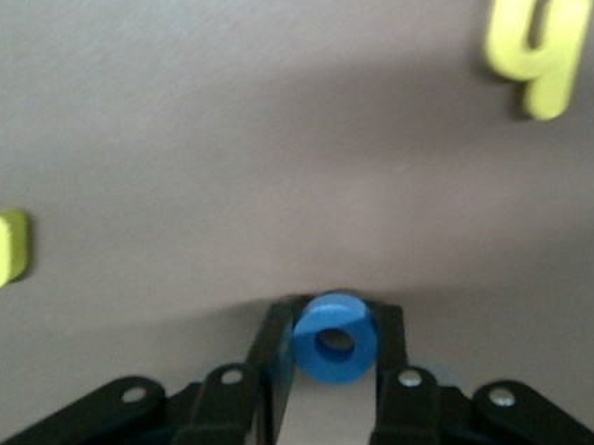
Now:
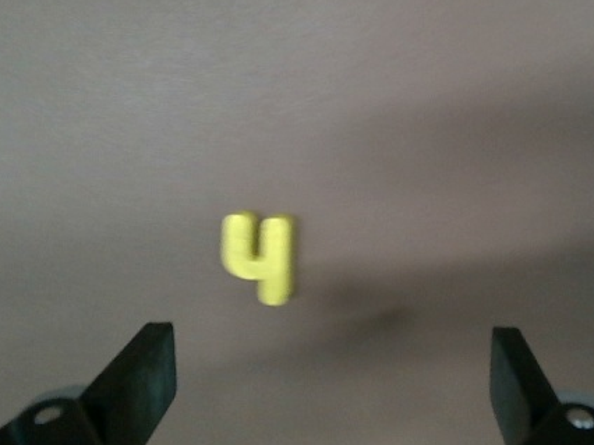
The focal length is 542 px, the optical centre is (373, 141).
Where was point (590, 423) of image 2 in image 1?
on the gripper
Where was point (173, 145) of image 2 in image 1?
out of view
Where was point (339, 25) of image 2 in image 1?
out of view
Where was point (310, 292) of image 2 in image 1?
[584, 109]
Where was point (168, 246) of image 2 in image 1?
[390, 27]
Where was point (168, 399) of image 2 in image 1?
on the gripper
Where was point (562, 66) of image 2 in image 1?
out of view
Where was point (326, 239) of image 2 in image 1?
out of view
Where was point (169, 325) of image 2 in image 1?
on the gripper
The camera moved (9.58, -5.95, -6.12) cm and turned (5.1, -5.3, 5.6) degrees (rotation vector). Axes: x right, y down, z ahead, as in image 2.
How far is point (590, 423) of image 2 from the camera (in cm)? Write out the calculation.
Same point in image 1: it moves with the camera, so can't triangulate
Estimated depth ≈ 10.1 cm
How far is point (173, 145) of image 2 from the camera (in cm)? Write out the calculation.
Same point in image 1: out of view, so can't triangulate
Estimated depth ≈ 20.5 cm
